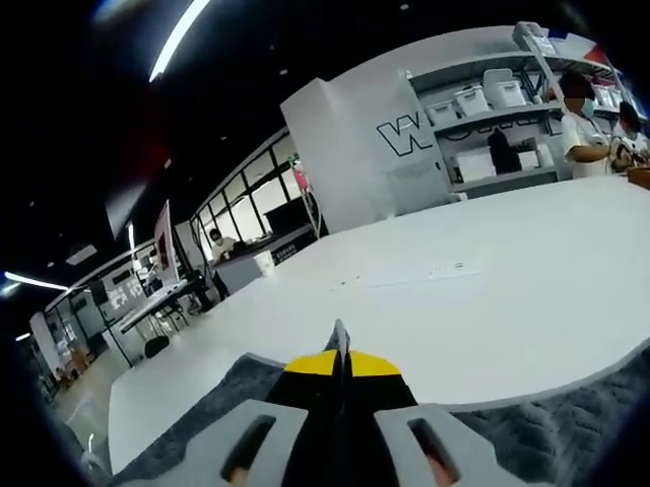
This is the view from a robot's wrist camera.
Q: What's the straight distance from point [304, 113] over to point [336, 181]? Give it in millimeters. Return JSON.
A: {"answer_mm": 1069}
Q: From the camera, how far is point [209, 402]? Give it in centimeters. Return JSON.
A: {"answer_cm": 17.8}
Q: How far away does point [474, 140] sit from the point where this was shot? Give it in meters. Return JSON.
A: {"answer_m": 1.799}
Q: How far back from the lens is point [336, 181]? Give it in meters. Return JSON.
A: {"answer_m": 2.608}
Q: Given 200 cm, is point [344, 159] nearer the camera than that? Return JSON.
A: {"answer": false}
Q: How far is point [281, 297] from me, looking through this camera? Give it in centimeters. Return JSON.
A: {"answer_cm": 49.1}
